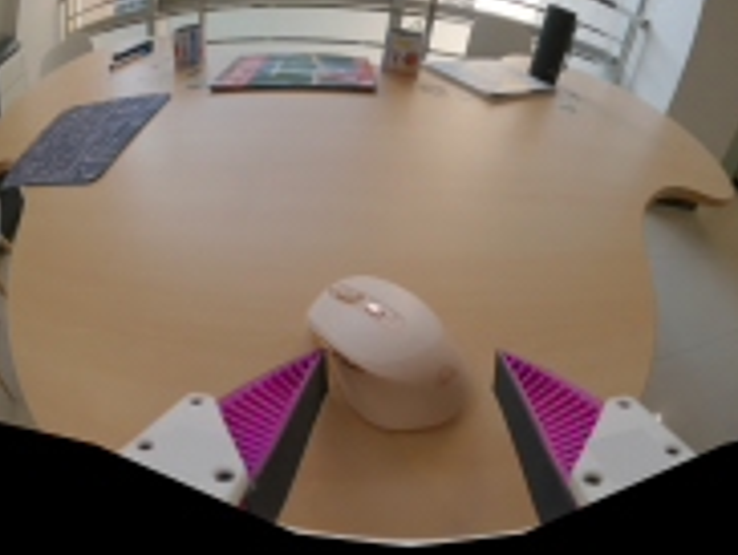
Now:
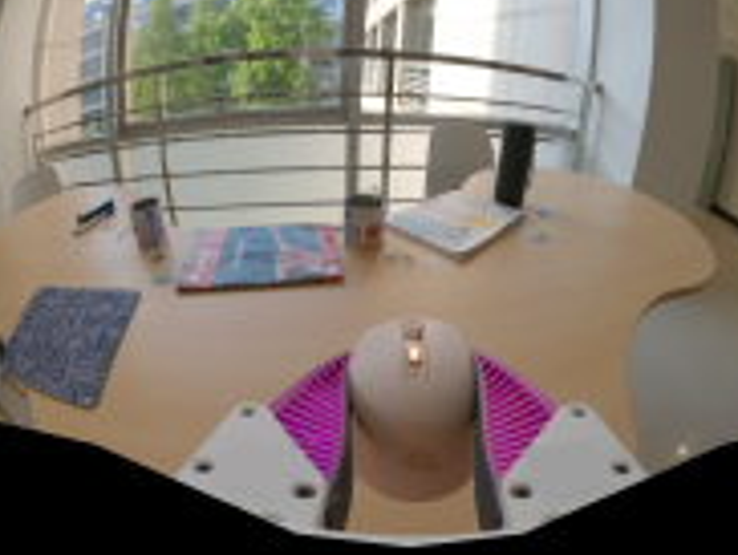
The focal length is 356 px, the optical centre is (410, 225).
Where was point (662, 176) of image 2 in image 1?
[694, 123]
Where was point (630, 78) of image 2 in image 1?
[677, 23]
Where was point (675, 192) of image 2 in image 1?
[703, 143]
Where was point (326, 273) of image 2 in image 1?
[360, 84]
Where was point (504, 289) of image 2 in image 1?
[531, 129]
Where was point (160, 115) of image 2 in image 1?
out of view
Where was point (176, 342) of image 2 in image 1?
[200, 123]
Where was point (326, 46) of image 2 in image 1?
out of view
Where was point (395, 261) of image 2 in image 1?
[428, 88]
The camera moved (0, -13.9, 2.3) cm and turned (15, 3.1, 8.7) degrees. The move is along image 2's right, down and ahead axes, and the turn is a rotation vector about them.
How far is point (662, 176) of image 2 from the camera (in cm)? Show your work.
Same point in image 1: (694, 123)
Lens distortion: too large to triangulate
Depth by eye ≈ 185.7 cm
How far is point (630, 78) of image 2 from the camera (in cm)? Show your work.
Same point in image 1: (677, 23)
Lens distortion: too large to triangulate
Depth by eye ≈ 172.4 cm
